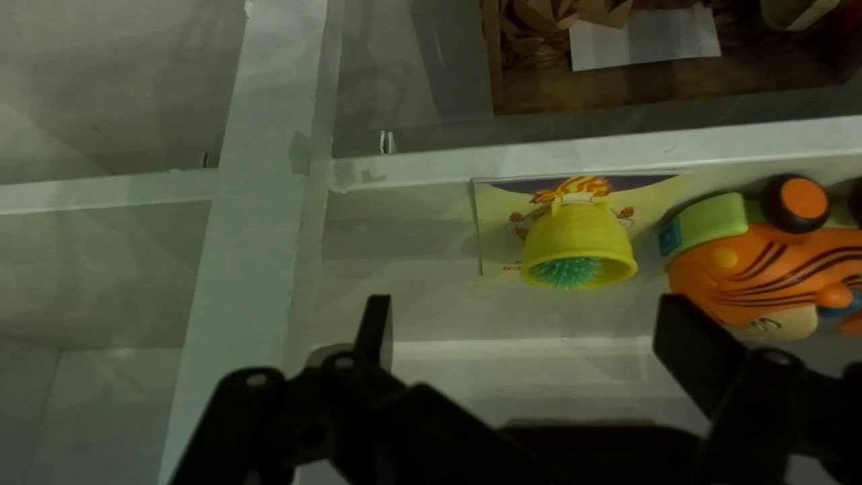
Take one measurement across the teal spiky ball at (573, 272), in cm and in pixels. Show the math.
Physical size ≈ 3.4 cm
Edge pixels: (533, 275), (599, 271)
Size in pixels = sqrt((599 - 533)^2 + (275 - 271)^2) = 66 px
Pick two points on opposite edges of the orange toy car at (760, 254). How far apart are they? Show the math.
Physical size ≈ 7.4 cm
Edge pixels: (760, 193), (760, 335)
Size in pixels = 335 - 193 = 142 px
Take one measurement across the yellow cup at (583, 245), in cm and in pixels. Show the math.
Physical size ≈ 5.3 cm
Edge pixels: (525, 242), (631, 248)
Size in pixels = sqrt((631 - 525)^2 + (248 - 242)^2) = 106 px
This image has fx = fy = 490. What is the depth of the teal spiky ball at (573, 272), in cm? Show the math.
Depth = focal length * physical size / size in pixels = 490 * 3.4 / 66 = 25.2 cm
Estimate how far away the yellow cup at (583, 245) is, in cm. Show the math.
Depth = focal length * physical size / size in pixels = 490 * 5.3 / 106 = 24.5 cm
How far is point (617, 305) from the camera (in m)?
0.448
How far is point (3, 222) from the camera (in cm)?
28.7
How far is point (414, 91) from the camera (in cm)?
60.8
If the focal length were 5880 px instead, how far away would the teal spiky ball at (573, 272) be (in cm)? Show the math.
Depth = focal length * physical size / size in pixels = 5880 * 3.4 / 66 = 302.9 cm
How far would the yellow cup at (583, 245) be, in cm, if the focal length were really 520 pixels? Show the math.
Depth = focal length * physical size / size in pixels = 520 * 5.3 / 106 = 26.0 cm
